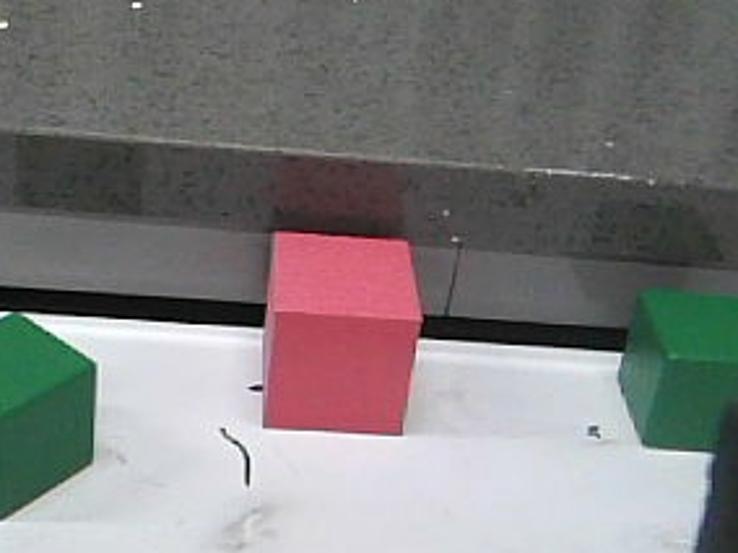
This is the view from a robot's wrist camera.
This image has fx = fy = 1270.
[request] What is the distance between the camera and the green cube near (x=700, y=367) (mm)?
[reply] About 519mm.
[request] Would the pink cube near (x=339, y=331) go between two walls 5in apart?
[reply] yep
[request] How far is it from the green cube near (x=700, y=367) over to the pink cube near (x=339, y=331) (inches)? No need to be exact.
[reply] Somewhere around 6in.
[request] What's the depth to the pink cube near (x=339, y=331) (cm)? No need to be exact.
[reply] Looks like 50cm.
